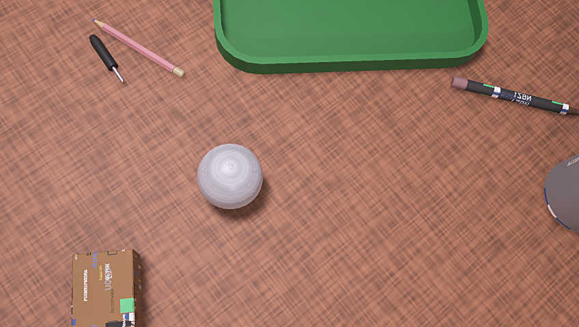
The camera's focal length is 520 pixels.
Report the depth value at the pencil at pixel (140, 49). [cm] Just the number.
49.8

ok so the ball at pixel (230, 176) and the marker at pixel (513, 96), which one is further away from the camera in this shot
marker

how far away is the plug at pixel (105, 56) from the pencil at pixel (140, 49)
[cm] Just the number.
3.3

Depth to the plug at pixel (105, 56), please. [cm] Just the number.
48.9

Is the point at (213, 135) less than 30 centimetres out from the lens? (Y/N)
N

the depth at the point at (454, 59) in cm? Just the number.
51.9

